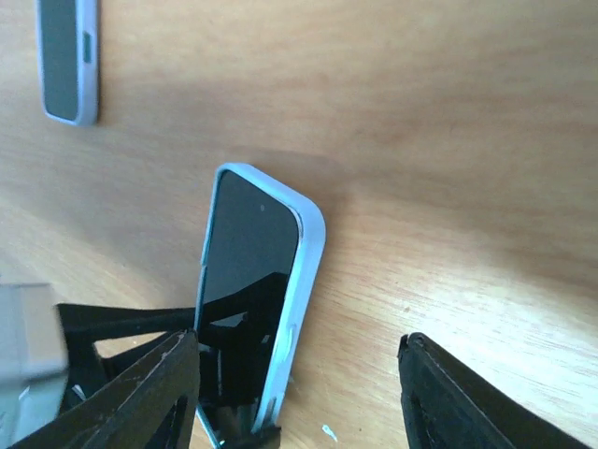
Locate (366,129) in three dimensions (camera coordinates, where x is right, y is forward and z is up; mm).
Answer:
(27, 142, 36)

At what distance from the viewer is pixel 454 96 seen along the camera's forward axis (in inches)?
4.76

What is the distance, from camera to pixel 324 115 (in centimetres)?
15.2

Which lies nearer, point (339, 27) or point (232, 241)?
point (339, 27)

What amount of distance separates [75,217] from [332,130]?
10.68 inches

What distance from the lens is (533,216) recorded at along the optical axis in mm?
112

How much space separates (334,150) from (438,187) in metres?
0.045

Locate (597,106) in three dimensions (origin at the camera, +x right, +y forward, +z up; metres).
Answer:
(0.082, 0.099, 0.032)

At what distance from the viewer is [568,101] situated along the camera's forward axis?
103 mm

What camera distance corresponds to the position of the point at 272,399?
16.0 cm

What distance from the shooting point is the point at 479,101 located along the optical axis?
4.59 inches

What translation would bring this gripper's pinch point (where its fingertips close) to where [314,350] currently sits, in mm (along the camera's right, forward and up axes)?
(8, 79, -27)

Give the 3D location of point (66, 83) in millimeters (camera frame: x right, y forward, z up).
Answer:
(-167, 265, 101)

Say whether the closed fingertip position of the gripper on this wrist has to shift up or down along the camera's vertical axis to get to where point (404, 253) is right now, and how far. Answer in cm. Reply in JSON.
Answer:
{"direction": "up", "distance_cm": 2.2}

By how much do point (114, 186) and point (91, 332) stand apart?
0.128 m

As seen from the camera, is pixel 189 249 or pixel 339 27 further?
pixel 189 249

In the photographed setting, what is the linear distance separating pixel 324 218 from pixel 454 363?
0.093 meters

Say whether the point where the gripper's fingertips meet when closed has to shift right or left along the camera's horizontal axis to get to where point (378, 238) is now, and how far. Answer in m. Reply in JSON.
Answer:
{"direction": "right", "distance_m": 0.032}

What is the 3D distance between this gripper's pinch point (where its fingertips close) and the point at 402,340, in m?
0.047

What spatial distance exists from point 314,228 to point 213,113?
98 millimetres

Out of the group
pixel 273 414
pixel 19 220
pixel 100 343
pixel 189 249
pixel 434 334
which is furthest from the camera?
pixel 19 220

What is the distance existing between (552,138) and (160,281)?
0.230 metres

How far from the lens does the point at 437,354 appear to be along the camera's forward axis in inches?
3.05

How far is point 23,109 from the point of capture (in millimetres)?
361

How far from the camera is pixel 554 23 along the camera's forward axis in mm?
102

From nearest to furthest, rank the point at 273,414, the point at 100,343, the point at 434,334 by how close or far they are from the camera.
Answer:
the point at 434,334
the point at 273,414
the point at 100,343
